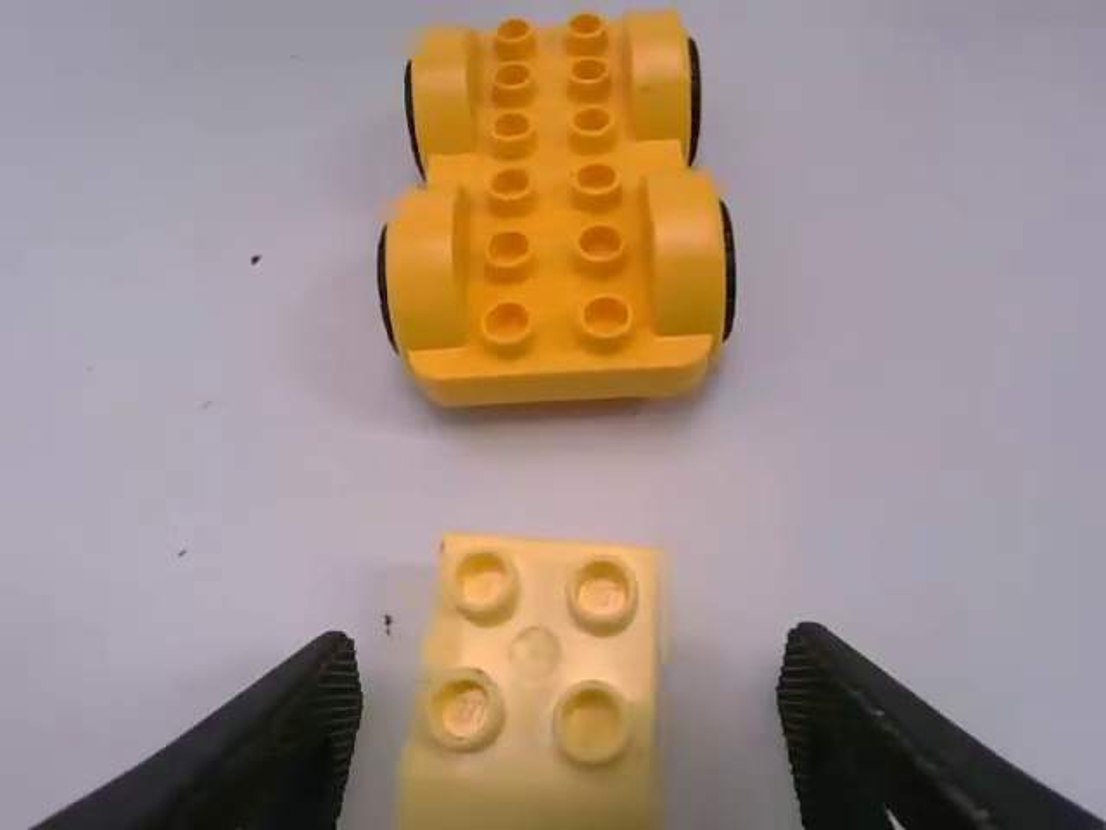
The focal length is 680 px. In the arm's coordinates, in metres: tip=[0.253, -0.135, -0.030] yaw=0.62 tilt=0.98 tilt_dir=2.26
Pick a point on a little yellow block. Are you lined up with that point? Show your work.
Little yellow block: pixel (538, 651)
Where the gripper would land if lowered vertically: (571, 666)
Gap right in the picture ≈ -0.003 m
Gap up in the picture ≈ 0.001 m
Picture right, in the arm's axes = (cos(yaw), sin(yaw)) = (cos(0.62), sin(0.62)) = (0.814, 0.581)
Picture up, in the arm's axes = (-sin(yaw), cos(yaw)) = (-0.581, 0.814)
Move = gap right × picture right + gap up × picture up = -0.003 × (0.814, 0.581) + 0.001 × (-0.581, 0.814) = (-0.003, -0.001) m
Target = tip + move = (0.253, -0.135) + (-0.003, -0.001) = (0.250, -0.136) m
Distance to move = √((-0.003)² + (-0.001)²) = 0.003 m
Lined up (within 0.02 m)? 0.003 < 0.02, so yes
